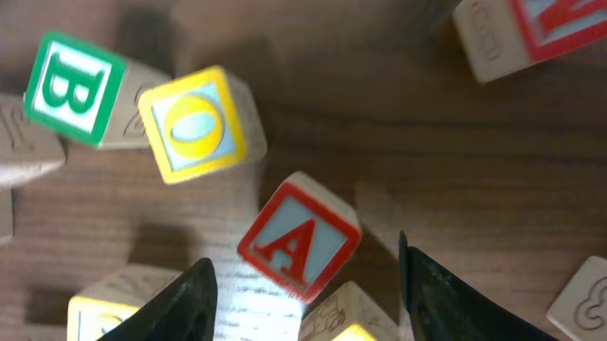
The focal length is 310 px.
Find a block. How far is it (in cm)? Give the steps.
Location: (300, 242)
Edges: (264, 208), (341, 265)
Apparent span = √((341 − 264)² + (265 − 208)²) = 96 px
True span ≈ 3.0 cm
Distance = focal length × true span / apparent span = 310 × 3.0 / 96 = 9.7 cm
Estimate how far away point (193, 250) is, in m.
0.13
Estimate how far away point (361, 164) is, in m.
0.12
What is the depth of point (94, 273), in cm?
13.8
